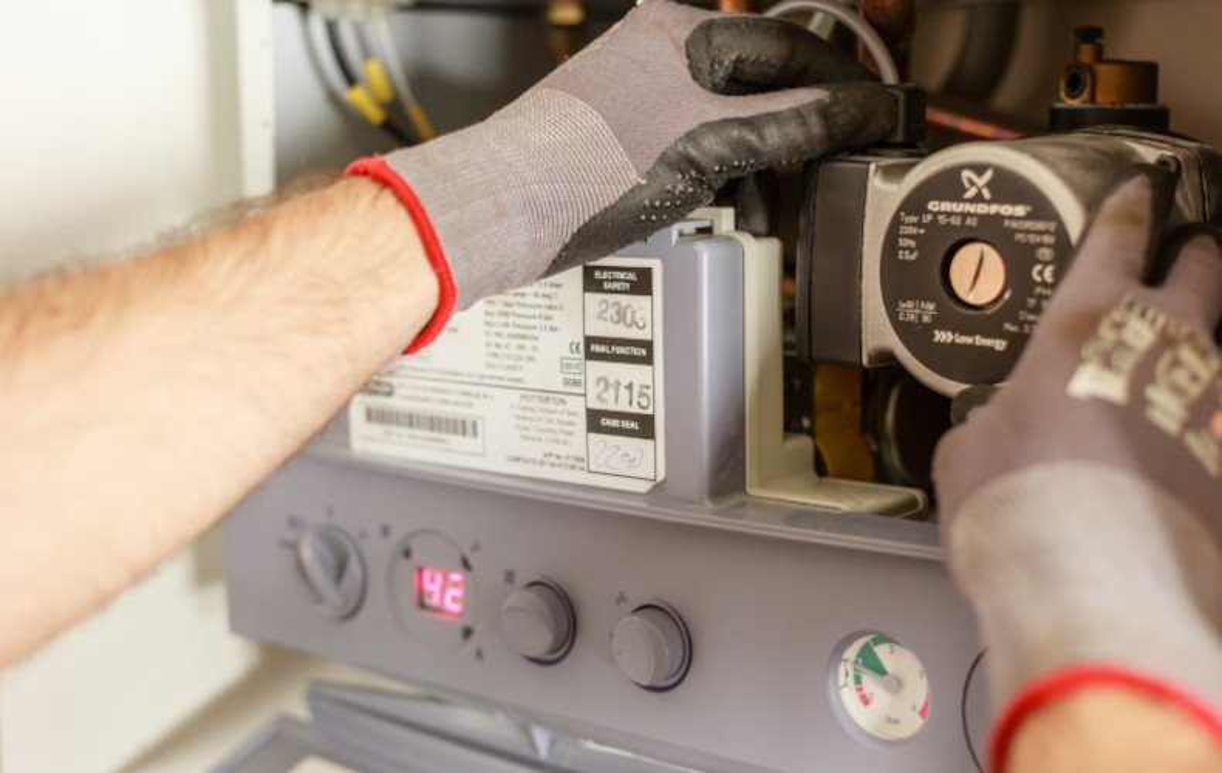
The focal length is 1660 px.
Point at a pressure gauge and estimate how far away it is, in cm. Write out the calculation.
Location: (882, 687)
Edge pixels: (854, 639), (911, 736)
Span in pixels = √((911 − 854)² + (736 − 639)²) = 113 px
True span ≈ 4.0 cm
Depth = focal length × true span ÷ span in pixels = 1660 × 4.0 ÷ 113 = 58.8 cm
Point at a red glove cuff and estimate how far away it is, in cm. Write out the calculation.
Location: (427, 240)
Edge pixels: (381, 156), (444, 326)
Span in pixels = √((444 − 381)² + (326 − 156)²) = 181 px
True span ≈ 6.2 cm
Depth = focal length × true span ÷ span in pixels = 1660 × 6.2 ÷ 181 = 56.9 cm
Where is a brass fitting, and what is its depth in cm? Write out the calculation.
Location: (1106, 74)
Edge pixels: (1069, 64), (1157, 93)
Span in pixels = √((1157 − 1069)² + (93 − 64)²) = 93 px
True span ≈ 3.8 cm
Depth = focal length × true span ÷ span in pixels = 1660 × 3.8 ÷ 93 = 67.8 cm
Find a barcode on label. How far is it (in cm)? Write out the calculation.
Location: (424, 422)
Edge pixels: (365, 413), (478, 430)
Span in pixels = √((478 − 365)² + (430 − 413)²) = 114 px
True span ≈ 4.7 cm
Depth = focal length × true span ÷ span in pixels = 1660 × 4.7 ÷ 114 = 68.4 cm
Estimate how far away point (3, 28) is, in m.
0.660
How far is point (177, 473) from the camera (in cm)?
52.0
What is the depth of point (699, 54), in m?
0.614
